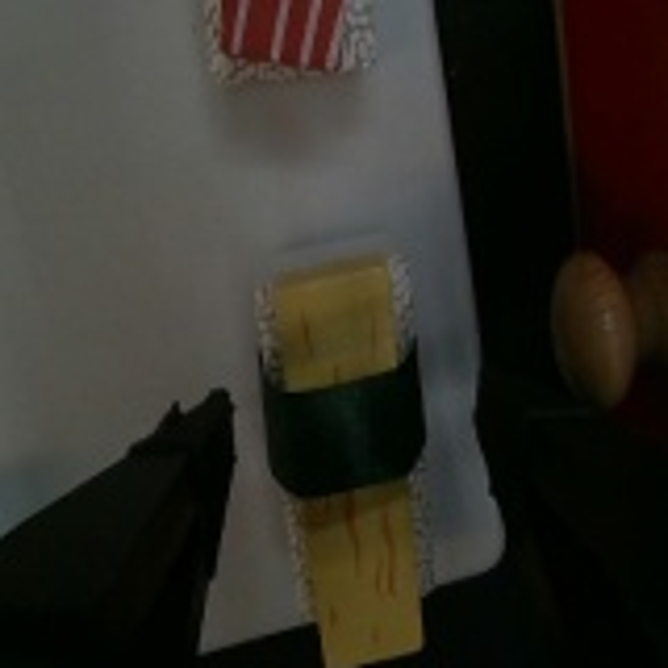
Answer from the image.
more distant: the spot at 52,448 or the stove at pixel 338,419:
not in frame
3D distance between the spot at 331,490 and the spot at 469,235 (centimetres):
6.6
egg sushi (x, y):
348,457
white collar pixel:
not in view
